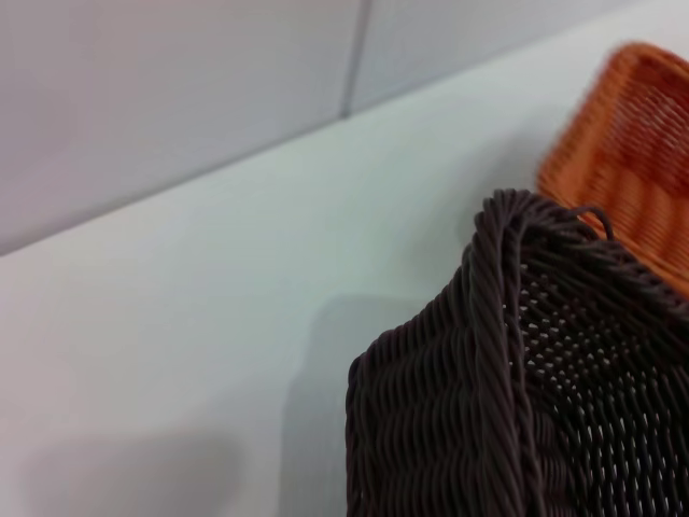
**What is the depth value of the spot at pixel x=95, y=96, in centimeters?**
36.2

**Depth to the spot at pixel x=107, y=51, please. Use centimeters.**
34.4

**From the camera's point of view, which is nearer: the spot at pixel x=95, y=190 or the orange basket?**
spot at pixel x=95, y=190

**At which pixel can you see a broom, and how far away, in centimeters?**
Not in view.

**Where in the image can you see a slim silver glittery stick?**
Slim silver glittery stick not found.

